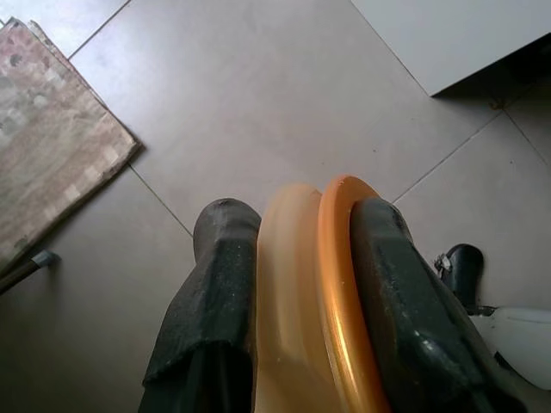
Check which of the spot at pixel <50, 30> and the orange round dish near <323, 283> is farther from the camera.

The spot at pixel <50, 30>.

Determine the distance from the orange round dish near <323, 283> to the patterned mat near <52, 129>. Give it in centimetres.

Approximately 71 cm.

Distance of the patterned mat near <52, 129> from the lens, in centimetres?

Approximately 63 cm.

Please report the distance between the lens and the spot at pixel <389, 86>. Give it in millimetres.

Approximately 625 mm.

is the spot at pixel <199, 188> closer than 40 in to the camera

Yes.

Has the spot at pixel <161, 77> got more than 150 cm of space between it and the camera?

No.

